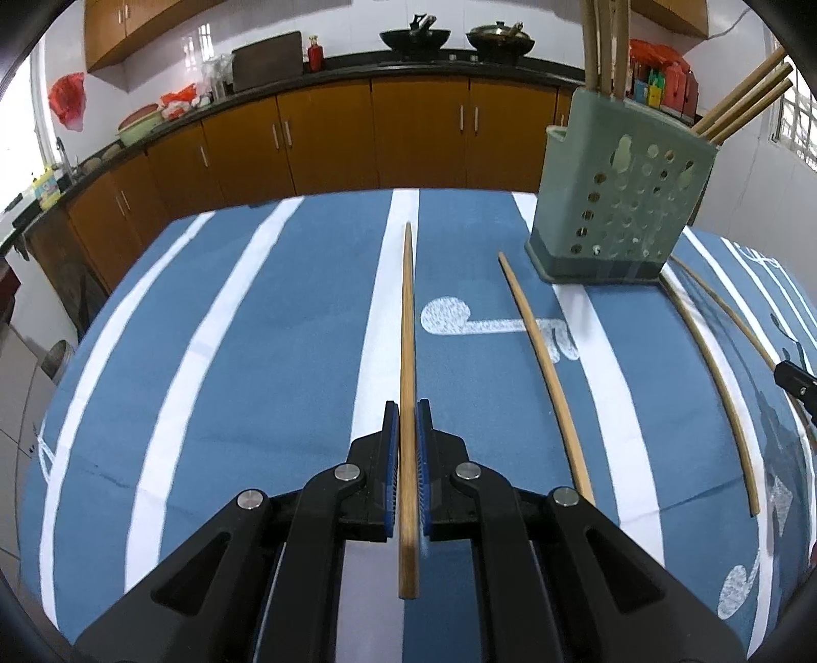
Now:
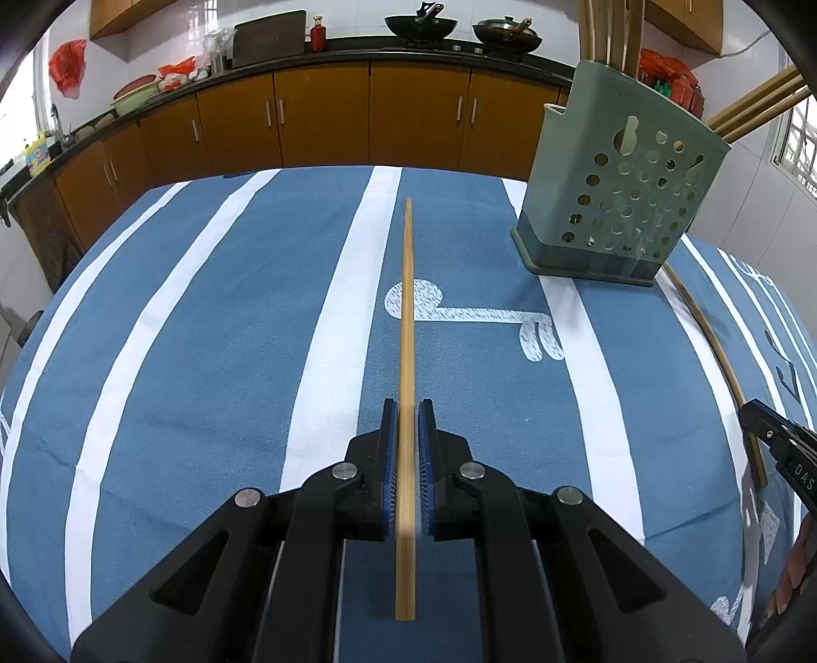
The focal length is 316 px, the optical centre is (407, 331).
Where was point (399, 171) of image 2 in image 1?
[416, 193]
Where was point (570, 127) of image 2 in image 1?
[570, 152]
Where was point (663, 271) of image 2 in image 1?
[667, 266]
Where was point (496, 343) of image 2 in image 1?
[519, 350]
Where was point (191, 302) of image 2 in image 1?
[240, 329]
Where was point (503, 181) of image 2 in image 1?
[514, 196]
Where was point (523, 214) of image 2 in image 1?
[535, 230]
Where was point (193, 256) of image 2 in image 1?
[233, 286]
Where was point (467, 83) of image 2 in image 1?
[467, 92]
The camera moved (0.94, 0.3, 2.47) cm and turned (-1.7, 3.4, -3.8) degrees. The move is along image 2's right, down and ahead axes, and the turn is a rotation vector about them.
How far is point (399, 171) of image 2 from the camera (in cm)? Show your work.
In image 1: (416, 193)
Lens distortion: too large to triangulate
Depth by eye: about 28.6 cm
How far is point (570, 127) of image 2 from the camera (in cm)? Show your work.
In image 1: (570, 152)
Lens distortion: too large to triangulate
Depth by eye: about 12.7 cm
